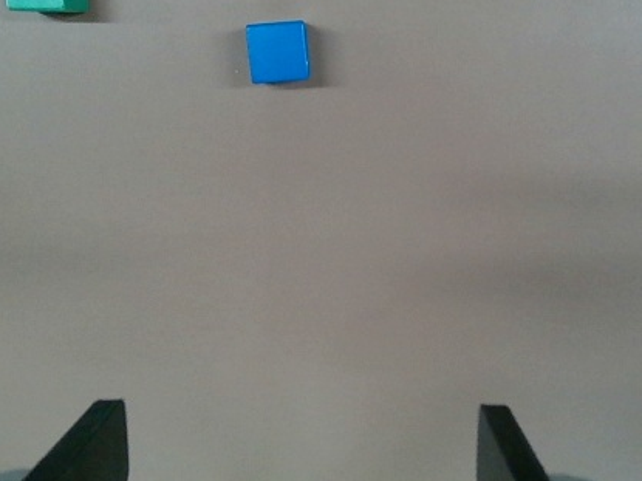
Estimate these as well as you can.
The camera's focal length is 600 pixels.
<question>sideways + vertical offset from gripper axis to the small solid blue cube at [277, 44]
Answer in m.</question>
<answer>You'd move 0.046 m to the left and 0.151 m up.</answer>
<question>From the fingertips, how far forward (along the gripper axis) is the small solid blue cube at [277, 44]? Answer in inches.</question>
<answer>That'd be 14.3 in.</answer>
